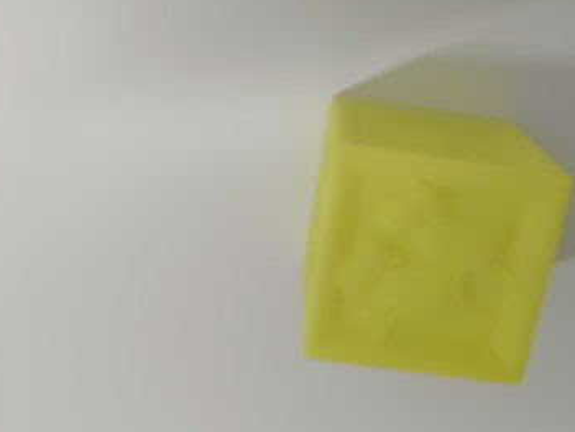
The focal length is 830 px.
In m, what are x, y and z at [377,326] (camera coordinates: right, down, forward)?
(0.021, 0.026, 0.200)

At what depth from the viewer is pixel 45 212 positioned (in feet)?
0.82

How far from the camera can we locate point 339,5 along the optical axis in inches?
8.94

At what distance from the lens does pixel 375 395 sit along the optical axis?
0.27 metres

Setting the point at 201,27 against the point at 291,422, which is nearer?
the point at 201,27

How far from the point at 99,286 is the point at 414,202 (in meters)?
0.11

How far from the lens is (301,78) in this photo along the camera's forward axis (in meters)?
0.23

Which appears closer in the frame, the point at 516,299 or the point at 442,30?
the point at 516,299

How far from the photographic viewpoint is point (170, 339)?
0.870 feet

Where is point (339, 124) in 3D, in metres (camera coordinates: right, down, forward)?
(0.013, -0.023, 0.206)

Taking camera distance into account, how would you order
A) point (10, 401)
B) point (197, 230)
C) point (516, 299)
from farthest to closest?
point (10, 401) → point (197, 230) → point (516, 299)

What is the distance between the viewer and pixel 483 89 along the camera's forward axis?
0.23 meters

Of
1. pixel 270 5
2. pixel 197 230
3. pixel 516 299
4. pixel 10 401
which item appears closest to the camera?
pixel 516 299

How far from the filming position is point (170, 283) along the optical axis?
25.8 centimetres

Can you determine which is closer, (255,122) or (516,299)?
(516,299)

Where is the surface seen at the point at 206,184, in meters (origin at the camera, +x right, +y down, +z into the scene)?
(-0.024, -0.009, 0.247)

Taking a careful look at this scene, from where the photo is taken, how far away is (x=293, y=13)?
0.748 ft

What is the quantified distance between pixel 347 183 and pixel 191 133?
0.07 meters

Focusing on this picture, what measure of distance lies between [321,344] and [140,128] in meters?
0.09

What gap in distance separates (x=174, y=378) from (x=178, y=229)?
5.1 centimetres

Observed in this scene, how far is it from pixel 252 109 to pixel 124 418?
0.11 meters

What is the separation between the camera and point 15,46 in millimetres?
234

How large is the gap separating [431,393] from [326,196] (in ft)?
0.34
